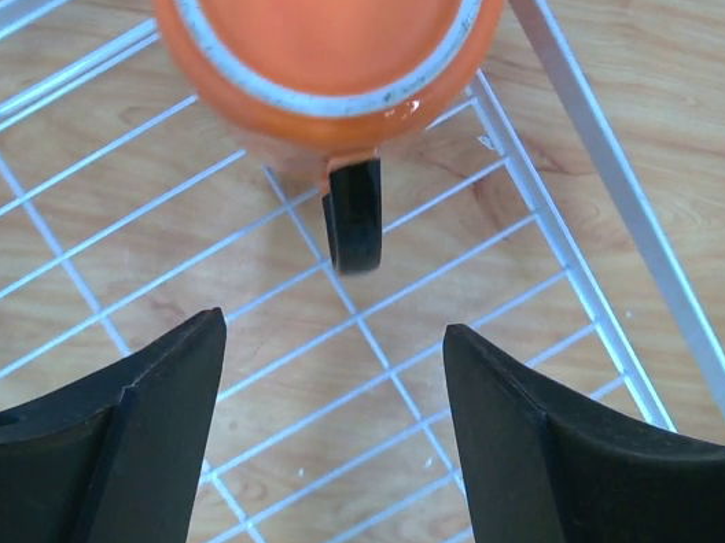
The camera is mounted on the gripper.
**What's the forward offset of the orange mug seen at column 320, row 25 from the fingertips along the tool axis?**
~1.3 in.

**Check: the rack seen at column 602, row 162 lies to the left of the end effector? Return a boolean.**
False

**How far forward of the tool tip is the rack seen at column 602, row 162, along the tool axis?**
~1.7 in.

